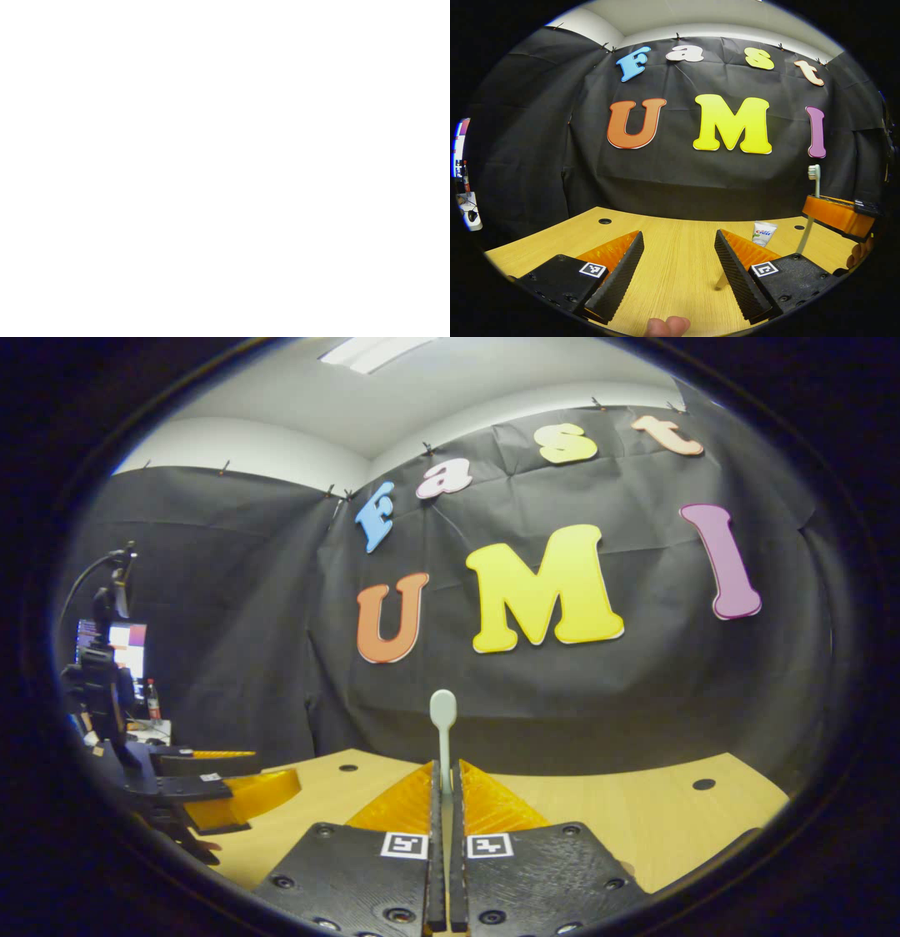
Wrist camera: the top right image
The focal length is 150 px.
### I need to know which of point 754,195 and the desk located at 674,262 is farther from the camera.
point 754,195

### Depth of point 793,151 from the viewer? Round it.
51 centimetres

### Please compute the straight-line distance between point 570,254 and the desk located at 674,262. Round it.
26 centimetres

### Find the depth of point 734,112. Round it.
57 centimetres

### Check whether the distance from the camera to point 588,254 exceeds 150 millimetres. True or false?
false

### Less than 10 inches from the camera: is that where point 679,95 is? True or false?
false

